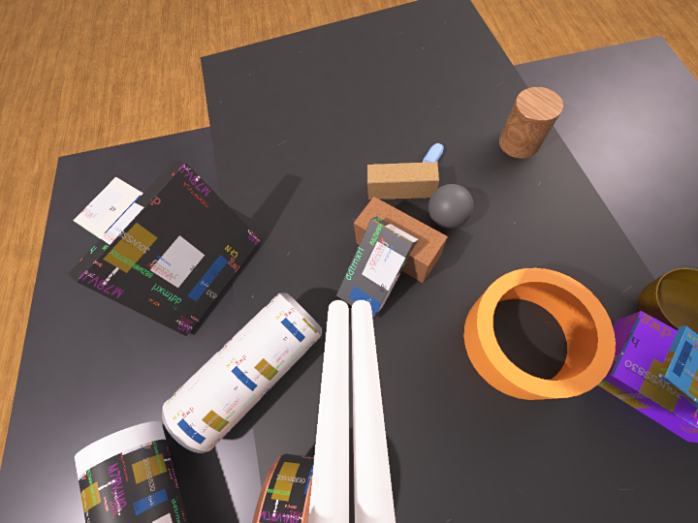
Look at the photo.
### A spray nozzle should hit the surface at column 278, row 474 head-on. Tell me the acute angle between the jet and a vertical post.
Around 54°.

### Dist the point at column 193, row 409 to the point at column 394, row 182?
Around 264 mm.

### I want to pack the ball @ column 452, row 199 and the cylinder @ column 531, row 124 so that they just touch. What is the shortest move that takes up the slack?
Around 84 mm.

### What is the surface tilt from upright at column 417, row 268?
Around 0°.

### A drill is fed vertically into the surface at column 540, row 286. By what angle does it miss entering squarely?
Around 88°.

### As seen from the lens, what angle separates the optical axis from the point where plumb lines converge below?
Around 23°.

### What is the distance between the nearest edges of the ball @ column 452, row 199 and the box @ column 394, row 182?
Around 5 mm.

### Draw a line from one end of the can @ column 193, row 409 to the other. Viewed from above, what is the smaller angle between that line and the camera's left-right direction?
Around 46°.

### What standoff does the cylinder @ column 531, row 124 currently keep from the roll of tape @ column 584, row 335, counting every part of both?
Around 150 mm.

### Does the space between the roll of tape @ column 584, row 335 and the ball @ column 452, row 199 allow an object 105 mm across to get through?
Nope.

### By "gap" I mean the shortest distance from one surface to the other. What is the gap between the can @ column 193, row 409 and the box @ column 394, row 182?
Around 136 mm.

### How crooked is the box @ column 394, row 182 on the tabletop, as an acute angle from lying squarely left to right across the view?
Around 1°.

